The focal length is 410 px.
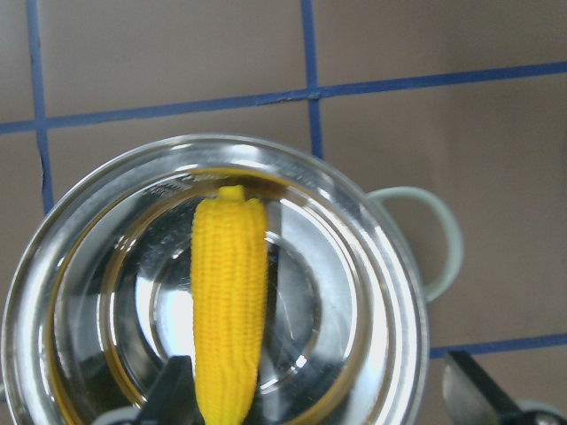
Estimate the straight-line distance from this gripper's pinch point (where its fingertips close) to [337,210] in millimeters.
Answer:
106

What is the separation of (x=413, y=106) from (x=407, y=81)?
22 millimetres

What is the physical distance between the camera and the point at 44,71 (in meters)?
0.36

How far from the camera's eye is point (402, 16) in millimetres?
357

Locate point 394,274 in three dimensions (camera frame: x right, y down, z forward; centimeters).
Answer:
(6.3, 3.5, 23.6)

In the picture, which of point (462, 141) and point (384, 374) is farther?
point (462, 141)

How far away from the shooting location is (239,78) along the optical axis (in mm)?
358

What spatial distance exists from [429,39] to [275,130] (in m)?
0.15

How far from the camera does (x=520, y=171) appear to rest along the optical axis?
1.177ft

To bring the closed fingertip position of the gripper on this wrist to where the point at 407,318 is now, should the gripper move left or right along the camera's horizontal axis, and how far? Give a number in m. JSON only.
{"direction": "right", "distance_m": 0.058}

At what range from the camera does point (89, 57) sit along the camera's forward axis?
1.173ft

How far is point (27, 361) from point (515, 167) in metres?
0.39

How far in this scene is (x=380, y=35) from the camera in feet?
1.17

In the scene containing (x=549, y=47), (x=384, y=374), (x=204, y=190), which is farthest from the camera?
(x=549, y=47)

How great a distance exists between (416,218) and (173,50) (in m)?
0.26

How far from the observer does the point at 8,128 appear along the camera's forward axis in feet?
1.16

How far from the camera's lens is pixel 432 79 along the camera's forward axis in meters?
0.36

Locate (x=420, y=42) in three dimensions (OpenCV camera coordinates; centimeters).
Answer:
(11.7, -14.7, 35.7)

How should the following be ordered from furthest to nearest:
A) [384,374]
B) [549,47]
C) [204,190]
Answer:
[549,47], [204,190], [384,374]

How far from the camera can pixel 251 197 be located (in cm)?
28.0

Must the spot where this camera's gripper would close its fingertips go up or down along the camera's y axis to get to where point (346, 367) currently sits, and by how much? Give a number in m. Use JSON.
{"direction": "down", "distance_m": 0.051}

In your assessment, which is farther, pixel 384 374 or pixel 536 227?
pixel 536 227

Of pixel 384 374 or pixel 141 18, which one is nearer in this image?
pixel 384 374

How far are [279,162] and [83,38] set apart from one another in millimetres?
241

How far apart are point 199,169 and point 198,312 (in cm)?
9.2

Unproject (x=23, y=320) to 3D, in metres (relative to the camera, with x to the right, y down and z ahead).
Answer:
(-0.147, 0.061, 0.230)

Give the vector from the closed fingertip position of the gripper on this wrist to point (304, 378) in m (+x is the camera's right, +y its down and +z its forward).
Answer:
(0.002, 0.067, 0.148)
